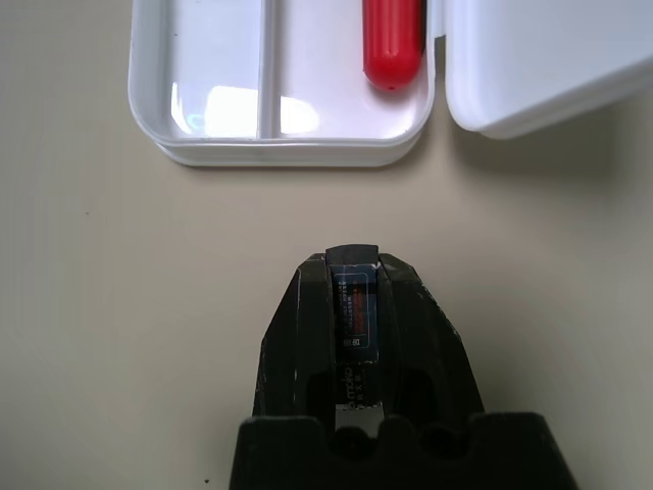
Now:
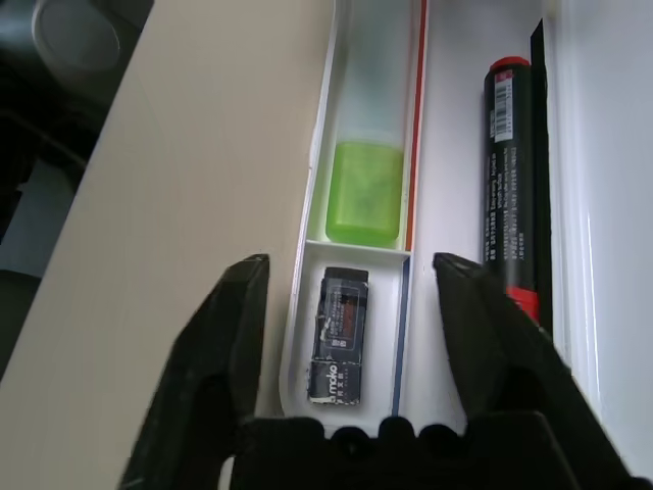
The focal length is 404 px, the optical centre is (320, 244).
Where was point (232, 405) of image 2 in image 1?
on the gripper
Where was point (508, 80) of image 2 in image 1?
out of view
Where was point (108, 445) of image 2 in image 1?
out of view
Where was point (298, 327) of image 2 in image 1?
[161, 55]
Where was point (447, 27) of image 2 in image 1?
out of view
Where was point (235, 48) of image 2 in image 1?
out of view
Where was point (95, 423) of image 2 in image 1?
out of view
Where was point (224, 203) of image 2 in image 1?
out of view
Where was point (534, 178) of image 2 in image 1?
out of view
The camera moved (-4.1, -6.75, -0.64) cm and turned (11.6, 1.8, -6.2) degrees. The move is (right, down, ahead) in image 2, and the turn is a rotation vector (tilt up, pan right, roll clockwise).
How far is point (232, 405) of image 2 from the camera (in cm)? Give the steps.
Match in image 1: it moves with the camera, so can't triangulate
Depth ≈ 7.8 cm
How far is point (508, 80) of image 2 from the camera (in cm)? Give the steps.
Match in image 1: out of view, so can't triangulate
Depth ≈ 15.3 cm
